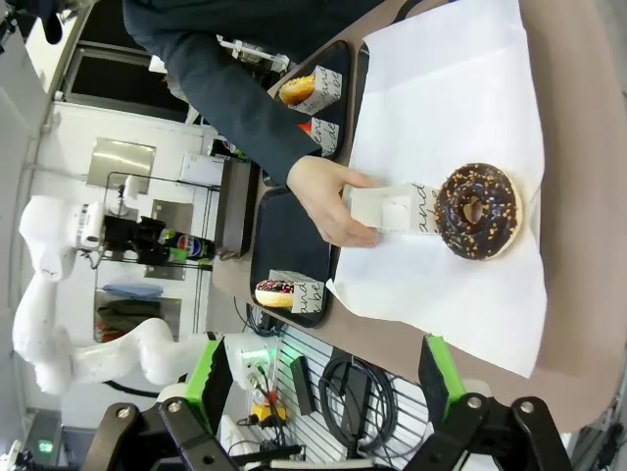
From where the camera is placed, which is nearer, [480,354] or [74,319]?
[480,354]

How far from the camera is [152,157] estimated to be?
10.982 ft

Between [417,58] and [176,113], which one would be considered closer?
[417,58]

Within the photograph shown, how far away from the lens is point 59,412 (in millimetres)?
2913

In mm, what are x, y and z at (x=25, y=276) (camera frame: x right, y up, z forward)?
(-2774, -289, 2731)

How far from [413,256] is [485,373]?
154 millimetres

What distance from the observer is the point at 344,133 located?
54.9 centimetres

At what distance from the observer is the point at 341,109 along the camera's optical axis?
55.0 cm

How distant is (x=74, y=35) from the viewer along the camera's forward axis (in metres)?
2.752

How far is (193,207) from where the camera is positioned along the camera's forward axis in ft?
11.735

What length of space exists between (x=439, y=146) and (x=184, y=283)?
357.3cm

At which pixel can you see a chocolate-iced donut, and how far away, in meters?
[477, 211], 0.306 meters

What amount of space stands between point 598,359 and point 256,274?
2.173ft

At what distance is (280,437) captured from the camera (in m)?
0.877

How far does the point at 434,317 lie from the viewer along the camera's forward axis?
1.193ft

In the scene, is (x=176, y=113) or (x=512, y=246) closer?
(x=512, y=246)

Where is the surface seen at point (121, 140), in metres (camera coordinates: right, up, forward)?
(-1.892, 1.075, 3.192)

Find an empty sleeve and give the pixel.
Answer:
(392, 208)

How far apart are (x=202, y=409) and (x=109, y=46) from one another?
4.267m
